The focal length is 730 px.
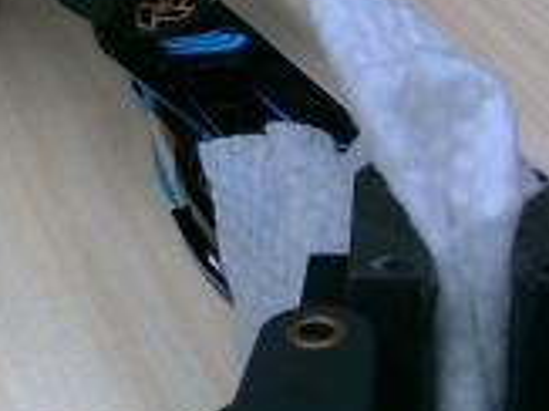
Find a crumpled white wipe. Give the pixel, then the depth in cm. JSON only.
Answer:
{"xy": [436, 176], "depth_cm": 9.5}

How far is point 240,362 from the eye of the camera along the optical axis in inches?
6.70

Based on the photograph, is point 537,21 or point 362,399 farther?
point 537,21

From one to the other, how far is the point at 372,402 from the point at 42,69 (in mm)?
214

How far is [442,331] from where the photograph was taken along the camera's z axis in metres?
0.086

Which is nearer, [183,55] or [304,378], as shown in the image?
[304,378]

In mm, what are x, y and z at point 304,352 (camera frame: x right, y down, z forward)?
(3, 13, 68)

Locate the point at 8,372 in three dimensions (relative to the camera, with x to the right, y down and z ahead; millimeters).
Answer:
(-63, 40, 187)

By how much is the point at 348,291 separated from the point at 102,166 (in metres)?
0.156

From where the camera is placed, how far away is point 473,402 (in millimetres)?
84

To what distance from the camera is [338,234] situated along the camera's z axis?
11.5 centimetres

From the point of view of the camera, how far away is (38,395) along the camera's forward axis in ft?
0.597

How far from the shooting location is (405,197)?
0.093 metres

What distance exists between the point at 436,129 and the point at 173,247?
0.116 m

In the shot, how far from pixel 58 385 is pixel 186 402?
3.1 centimetres

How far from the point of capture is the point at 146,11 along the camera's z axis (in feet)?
0.552

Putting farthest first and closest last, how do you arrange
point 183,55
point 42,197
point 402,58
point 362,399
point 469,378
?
point 42,197
point 183,55
point 402,58
point 469,378
point 362,399

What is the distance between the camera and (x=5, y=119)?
9.32 inches
